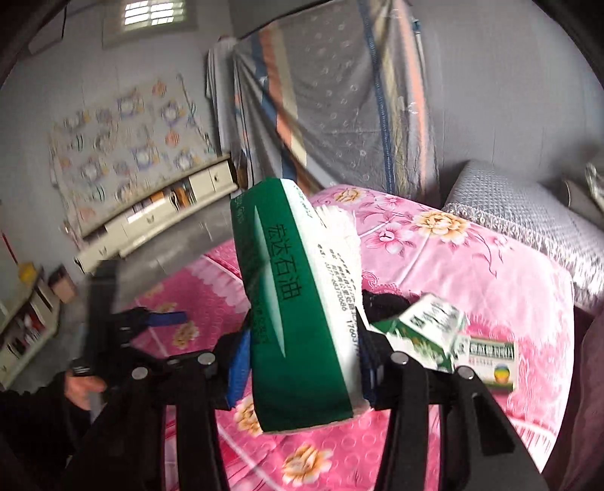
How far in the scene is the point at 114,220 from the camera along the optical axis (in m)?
1.641

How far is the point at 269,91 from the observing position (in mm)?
1491

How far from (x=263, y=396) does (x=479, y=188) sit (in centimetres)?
121.8

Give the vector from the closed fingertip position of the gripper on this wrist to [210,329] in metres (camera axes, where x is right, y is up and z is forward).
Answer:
(-0.139, -0.072, 0.189)

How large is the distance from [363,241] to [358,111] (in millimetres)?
1162

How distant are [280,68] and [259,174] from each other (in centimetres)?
106.0

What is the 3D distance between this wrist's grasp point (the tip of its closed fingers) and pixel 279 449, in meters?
0.167

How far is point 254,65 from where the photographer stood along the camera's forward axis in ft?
4.623

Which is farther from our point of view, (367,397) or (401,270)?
(401,270)

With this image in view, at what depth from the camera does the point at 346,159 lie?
1443 millimetres

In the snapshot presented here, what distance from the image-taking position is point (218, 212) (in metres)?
2.153

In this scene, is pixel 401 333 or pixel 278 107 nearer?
pixel 401 333

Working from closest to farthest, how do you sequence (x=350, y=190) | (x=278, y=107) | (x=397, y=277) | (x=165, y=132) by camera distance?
(x=397, y=277), (x=350, y=190), (x=278, y=107), (x=165, y=132)

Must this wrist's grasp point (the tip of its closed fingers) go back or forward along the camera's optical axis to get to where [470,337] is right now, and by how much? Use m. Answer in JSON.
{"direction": "forward", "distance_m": 0.085}

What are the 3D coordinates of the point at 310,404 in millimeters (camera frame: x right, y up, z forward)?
(3, -61, 82)

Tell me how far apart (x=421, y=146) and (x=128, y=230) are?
2.481 meters

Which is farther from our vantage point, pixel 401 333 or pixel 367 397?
pixel 401 333

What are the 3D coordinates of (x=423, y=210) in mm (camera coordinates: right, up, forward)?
(289, 110, 493)

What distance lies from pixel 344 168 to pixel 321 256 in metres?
1.524

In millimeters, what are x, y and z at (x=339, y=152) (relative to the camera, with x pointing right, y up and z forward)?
(248, 706, 1448)

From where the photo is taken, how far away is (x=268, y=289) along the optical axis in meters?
0.108

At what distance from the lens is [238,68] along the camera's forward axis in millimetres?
1515

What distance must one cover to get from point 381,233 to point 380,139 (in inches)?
41.26

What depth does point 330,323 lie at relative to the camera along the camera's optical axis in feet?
0.312

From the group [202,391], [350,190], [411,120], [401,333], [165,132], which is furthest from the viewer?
[165,132]

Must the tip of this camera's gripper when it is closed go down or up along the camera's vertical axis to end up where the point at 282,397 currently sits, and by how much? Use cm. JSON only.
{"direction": "down", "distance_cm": 2.3}

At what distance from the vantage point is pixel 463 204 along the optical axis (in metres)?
0.738
